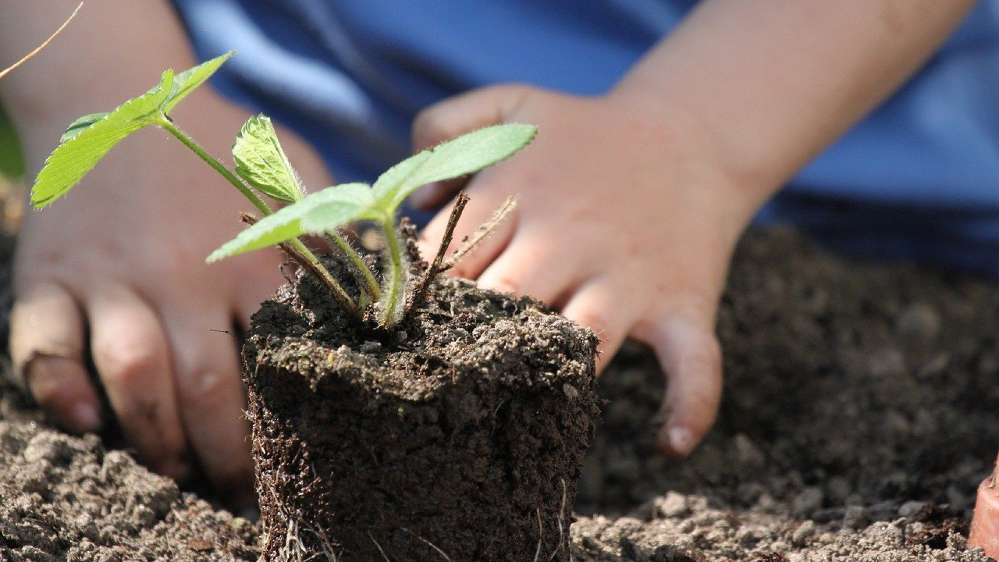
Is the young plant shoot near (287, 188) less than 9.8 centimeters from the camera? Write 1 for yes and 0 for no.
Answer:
0
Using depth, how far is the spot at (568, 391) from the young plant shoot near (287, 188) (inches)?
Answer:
Around 2.3 inches.
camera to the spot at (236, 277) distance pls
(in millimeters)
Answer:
Looks like 343 millimeters.
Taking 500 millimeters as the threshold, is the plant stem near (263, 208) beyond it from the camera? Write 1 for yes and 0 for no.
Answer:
0
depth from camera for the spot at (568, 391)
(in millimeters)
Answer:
I'd estimate 222 millimeters.
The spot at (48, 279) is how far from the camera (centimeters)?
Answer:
That's 33.1 centimeters.
